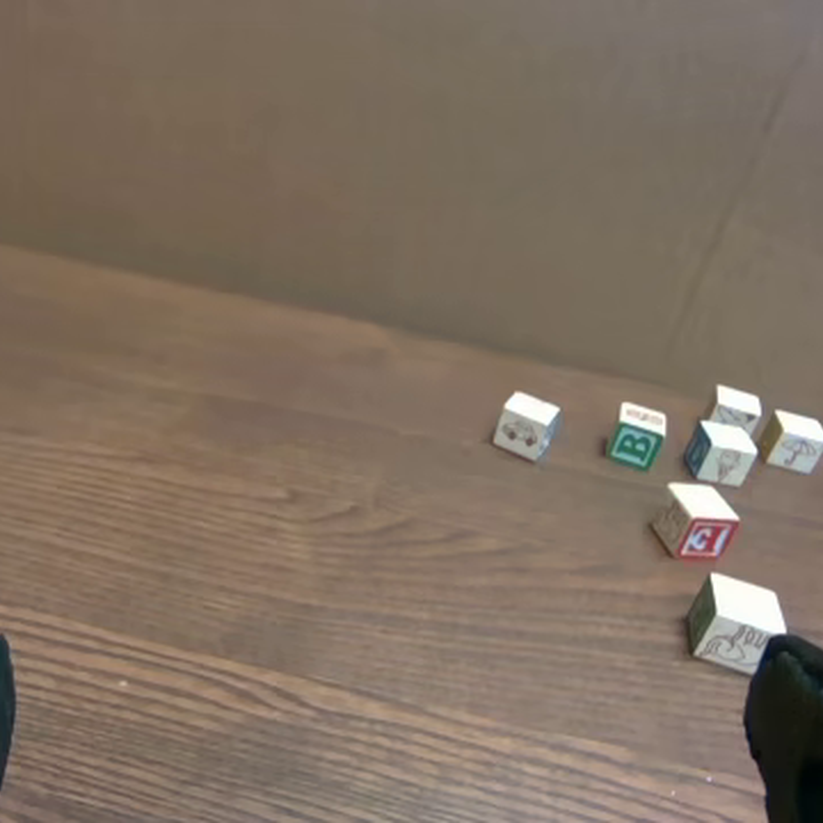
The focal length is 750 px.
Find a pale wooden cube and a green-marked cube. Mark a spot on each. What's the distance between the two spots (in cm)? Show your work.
Pale wooden cube: at (732, 620), depth: about 32.5 cm
Green-marked cube: at (636, 442), depth: about 47.9 cm
Offset in the image plane: about 7.4 cm
Depth offset = 47.9 - 32.5 = 15.4 cm
Distance = sqrt(offset in the image plane^2 + depth offset^2) = sqrt(7.4^2 + 15.4^2) = 17.1 cm
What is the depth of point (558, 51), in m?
0.521
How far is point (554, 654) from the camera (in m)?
0.331
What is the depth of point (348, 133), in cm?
57.8
